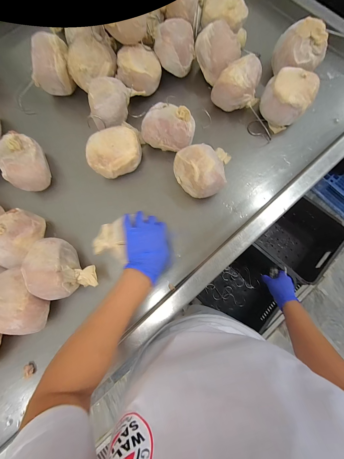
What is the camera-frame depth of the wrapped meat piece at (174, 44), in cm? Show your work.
Opposite edges: (178, 18), (178, 77)
Actual span across the line of sight ≈ 16.5 cm
Span in the image = 77 - 18 = 59 px
Focal length ≈ 200 px
Depth = focal length × actual span / span in the image = 200 × 16.5 / 59 = 55.9 cm
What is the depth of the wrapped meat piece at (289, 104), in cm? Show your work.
Opposite edges: (317, 75), (267, 124)
Actual span across the line of sight ≈ 18.3 cm
Span in the image = √((317 - 267)² + (124 - 75)²) = 70 px
Depth = focal length × actual span / span in the image = 200 × 18.3 / 70 = 52.3 cm
